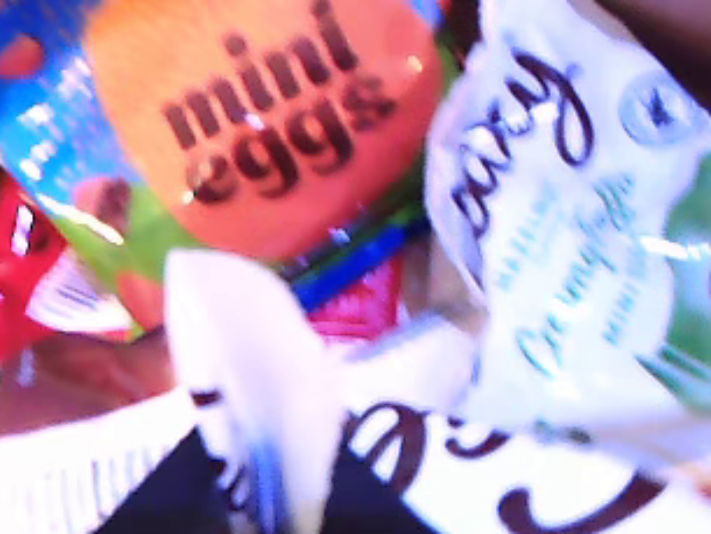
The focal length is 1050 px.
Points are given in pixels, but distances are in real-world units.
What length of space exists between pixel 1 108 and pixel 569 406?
117 millimetres

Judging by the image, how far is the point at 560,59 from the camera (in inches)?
7.74

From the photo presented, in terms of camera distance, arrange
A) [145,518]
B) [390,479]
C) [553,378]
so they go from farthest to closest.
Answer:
[553,378] → [390,479] → [145,518]

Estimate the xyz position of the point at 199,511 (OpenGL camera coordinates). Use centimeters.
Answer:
(-1.5, -2.3, -9.9)

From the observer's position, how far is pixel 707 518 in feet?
0.452

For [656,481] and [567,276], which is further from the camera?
[567,276]

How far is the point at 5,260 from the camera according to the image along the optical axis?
23.1 cm

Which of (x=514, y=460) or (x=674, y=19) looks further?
(x=674, y=19)

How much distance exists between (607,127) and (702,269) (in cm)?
3.0

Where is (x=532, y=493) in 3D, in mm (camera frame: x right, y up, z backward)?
(21, -28, -136)

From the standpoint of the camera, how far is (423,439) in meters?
0.141

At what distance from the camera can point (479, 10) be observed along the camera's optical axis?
198 millimetres

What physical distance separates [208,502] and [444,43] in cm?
11.9

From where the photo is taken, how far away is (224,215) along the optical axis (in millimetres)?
207

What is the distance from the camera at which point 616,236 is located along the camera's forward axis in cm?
19.1

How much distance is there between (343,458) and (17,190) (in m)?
0.147

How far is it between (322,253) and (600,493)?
9.5cm

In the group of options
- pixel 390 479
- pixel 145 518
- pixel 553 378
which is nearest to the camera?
pixel 145 518

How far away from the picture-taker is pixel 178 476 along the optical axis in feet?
0.349

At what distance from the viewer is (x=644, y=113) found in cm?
19.8

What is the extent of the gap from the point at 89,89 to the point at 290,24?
0.041 metres

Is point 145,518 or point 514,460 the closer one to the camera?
point 145,518

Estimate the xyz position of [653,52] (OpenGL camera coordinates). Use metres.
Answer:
(0.062, 0.045, -0.227)
